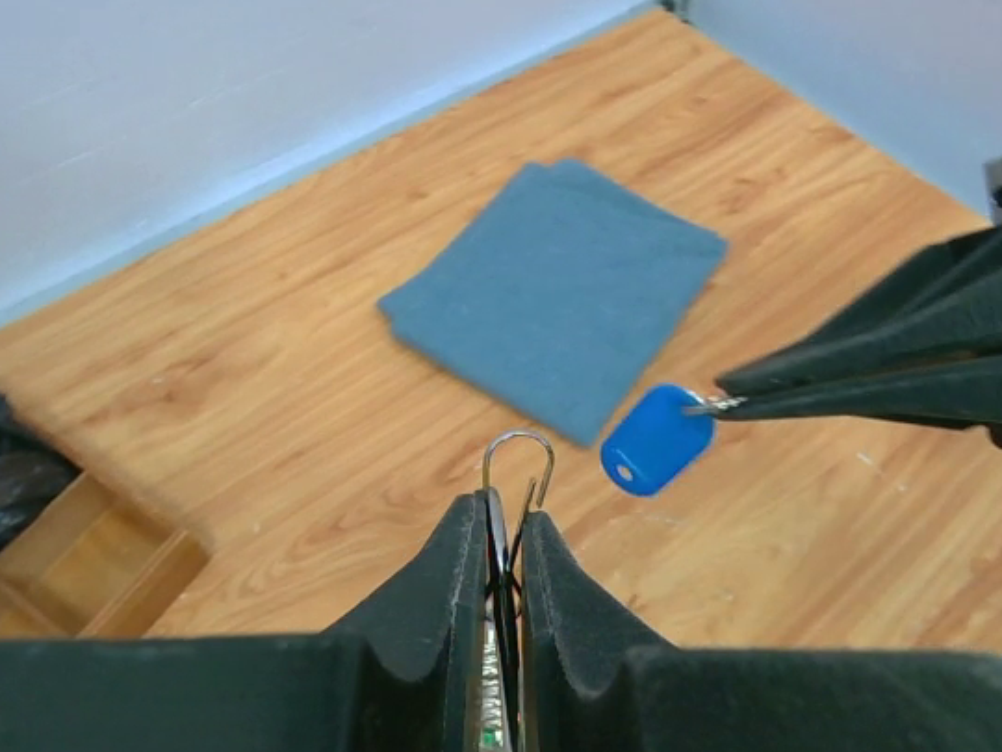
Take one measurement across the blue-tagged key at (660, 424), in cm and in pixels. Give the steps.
Physical size ≈ 2.0 cm
Edge pixels: (638, 402), (693, 458)
Size in the image = √((693 - 638)² + (458 - 402)²) = 78 px
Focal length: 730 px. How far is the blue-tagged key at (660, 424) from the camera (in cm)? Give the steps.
Distance from the camera = focal length × physical size / size in the image = 730 × 2.0 / 78 = 18.7 cm
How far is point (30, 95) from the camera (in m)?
0.53
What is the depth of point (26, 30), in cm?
50.2
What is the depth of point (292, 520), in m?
0.52
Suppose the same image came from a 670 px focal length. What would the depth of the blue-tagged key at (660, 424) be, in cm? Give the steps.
Distance from the camera = focal length × physical size / size in the image = 670 × 2.0 / 78 = 17.2 cm
